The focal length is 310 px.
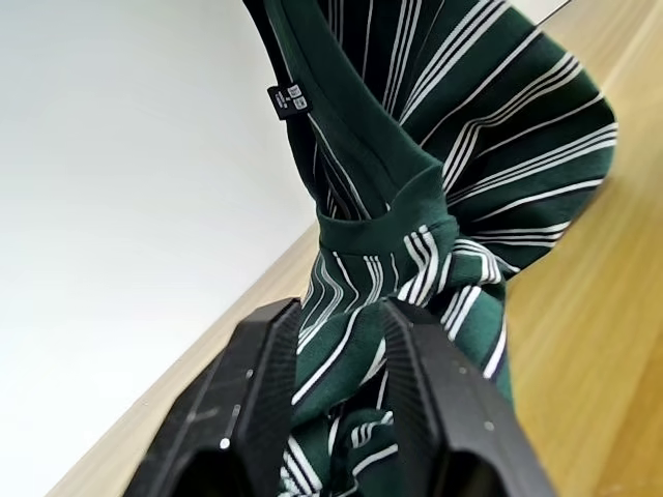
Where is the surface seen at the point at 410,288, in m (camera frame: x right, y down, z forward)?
(0.034, 0.010, 0.143)

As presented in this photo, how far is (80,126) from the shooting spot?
56.0cm

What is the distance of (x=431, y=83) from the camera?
0.147 m

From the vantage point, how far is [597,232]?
143 millimetres

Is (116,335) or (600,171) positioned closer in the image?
(600,171)

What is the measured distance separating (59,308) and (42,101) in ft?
1.167

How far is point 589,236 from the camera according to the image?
0.144 metres

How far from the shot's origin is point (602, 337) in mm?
115

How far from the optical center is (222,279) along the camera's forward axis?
0.676 m

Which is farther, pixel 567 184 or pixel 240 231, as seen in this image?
pixel 240 231

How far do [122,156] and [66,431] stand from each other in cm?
49.6

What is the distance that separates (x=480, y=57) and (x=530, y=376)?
13.6cm

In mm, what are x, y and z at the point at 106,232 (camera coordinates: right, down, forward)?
(-423, -63, 577)

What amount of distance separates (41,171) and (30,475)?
0.509m

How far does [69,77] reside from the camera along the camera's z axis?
0.552 meters

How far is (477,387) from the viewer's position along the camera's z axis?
0.194ft

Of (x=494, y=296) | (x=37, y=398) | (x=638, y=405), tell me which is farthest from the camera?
(x=37, y=398)

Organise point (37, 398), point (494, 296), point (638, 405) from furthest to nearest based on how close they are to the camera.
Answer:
point (37, 398), point (494, 296), point (638, 405)

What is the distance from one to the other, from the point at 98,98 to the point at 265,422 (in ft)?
2.459

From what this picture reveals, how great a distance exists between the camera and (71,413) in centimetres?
53.6

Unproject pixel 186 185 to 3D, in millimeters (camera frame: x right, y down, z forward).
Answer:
(-311, -168, 652)

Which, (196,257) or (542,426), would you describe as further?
(196,257)

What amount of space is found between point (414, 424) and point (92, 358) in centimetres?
68.2
